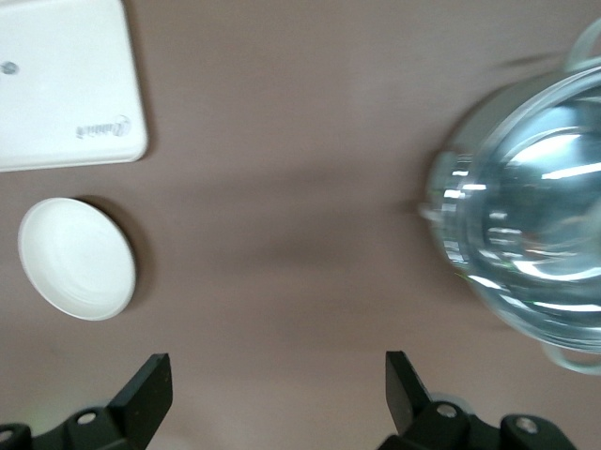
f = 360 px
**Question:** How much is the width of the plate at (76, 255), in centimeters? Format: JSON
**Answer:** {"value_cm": 20.6}

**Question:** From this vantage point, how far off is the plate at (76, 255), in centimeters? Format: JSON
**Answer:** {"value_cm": 57.5}

